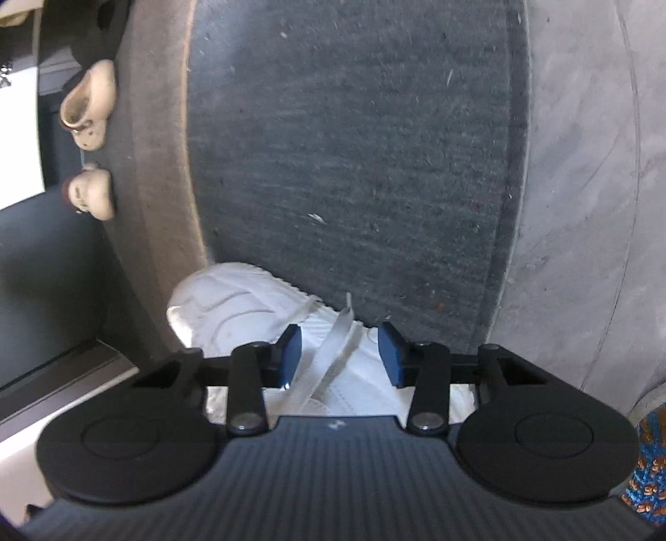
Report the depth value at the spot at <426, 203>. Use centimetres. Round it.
13
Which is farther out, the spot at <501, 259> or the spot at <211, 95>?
spot at <211, 95>
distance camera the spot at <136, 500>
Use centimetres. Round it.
3
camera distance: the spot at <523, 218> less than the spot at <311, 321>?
Yes
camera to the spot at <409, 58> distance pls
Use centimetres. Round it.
11
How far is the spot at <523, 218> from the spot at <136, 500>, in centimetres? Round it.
14
